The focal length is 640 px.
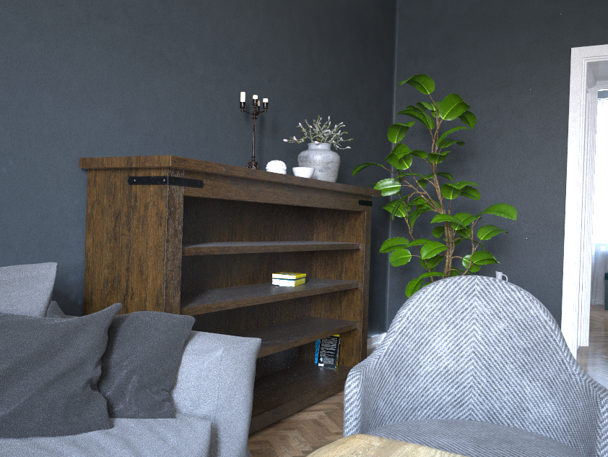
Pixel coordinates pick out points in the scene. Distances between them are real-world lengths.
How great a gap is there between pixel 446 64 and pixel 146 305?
3591mm

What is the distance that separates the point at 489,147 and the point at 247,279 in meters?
2.44

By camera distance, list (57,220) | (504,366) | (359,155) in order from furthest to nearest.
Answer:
(359,155)
(57,220)
(504,366)

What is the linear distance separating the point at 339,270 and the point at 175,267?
1.77 metres

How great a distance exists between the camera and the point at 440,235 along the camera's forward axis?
422 centimetres

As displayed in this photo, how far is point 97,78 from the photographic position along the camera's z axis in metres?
2.53

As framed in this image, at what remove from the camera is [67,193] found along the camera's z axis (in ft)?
7.93

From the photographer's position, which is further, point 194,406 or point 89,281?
point 89,281

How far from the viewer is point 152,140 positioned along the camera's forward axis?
9.22 feet

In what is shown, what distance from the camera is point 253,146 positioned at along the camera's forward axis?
3261 mm

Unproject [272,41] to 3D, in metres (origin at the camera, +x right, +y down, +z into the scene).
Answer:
(-0.18, -1.06, 3.64)

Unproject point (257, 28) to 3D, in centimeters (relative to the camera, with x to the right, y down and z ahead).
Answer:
(-25, -109, 350)

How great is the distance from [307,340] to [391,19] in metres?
3.05

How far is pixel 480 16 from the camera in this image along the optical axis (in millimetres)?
4937

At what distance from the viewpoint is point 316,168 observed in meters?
3.52

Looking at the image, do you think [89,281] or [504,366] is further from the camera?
[89,281]

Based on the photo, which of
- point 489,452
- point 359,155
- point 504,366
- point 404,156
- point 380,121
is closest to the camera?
point 489,452

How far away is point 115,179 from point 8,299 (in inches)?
28.1

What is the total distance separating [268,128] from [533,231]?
2.27 metres

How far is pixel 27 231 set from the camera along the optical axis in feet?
7.46

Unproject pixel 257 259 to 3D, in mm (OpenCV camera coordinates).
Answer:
(-254, 171, 3491)

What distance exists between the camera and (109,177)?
2.42m

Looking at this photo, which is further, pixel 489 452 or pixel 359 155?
pixel 359 155
